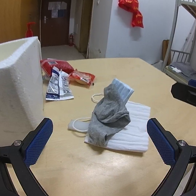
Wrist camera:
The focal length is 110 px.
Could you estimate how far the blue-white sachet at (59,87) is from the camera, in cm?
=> Its depth is about 30.4 centimeters.
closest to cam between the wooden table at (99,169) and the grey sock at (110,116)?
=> The wooden table is closer.
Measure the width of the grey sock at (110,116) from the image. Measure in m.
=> The grey sock at (110,116): about 0.073 meters.
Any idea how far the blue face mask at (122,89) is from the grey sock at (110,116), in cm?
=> Roughly 6.1 centimeters in a straight line.
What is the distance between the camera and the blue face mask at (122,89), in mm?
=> Looks like 230 millimeters.
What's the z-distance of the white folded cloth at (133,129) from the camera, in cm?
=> 21.7 centimeters from the camera.
